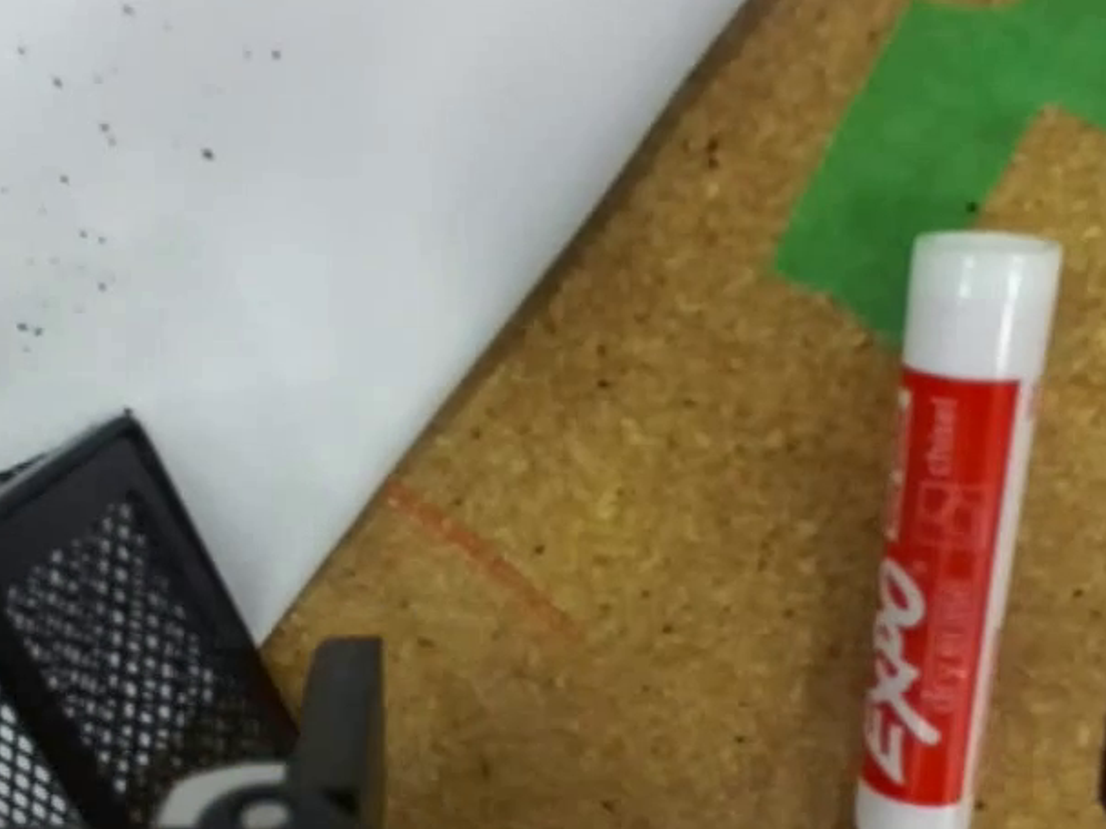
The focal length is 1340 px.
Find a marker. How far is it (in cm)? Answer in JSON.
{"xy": [986, 274], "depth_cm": 16.9}
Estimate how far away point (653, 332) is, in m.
0.190
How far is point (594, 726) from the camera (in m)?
0.214
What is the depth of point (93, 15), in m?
0.182
